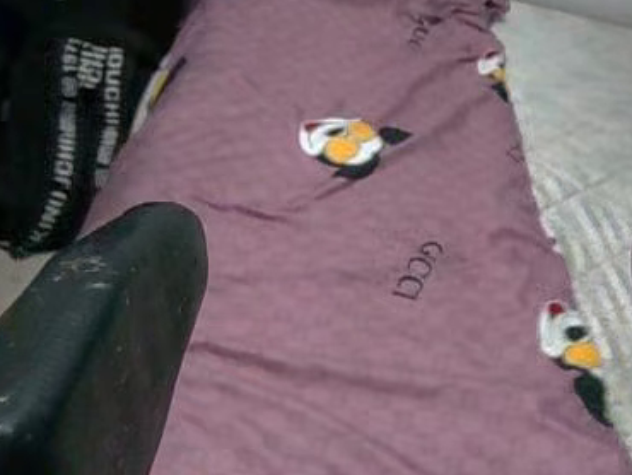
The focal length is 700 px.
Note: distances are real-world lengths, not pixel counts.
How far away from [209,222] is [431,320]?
221 mm

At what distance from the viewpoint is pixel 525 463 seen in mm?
483

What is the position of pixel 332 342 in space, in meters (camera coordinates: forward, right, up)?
(0.550, 0.013, -0.082)

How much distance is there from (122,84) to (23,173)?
0.20m

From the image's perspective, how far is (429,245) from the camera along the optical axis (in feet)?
2.18

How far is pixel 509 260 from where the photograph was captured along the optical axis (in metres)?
0.66

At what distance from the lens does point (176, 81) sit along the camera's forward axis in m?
0.85

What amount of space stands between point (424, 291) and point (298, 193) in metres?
0.17

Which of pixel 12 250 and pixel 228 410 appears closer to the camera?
pixel 228 410

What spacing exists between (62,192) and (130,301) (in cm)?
107.6

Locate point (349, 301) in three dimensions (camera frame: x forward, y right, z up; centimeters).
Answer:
(58.9, 2.9, -5.4)

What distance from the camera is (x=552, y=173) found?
84.3 cm

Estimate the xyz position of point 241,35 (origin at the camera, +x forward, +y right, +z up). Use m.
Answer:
(0.916, -0.098, 0.268)

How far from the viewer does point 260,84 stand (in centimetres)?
84.4

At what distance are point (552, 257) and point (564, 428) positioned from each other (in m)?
0.22

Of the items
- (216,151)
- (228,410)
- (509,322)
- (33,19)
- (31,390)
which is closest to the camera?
(31,390)

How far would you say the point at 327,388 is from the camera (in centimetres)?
51.5

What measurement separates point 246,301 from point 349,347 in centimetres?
9.1

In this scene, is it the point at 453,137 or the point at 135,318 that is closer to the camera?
the point at 135,318

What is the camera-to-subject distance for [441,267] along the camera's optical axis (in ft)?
2.11

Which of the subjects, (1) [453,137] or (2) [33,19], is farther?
(2) [33,19]

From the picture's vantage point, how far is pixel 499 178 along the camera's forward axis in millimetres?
770

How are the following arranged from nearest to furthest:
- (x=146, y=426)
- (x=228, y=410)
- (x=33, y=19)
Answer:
(x=146, y=426) → (x=228, y=410) → (x=33, y=19)
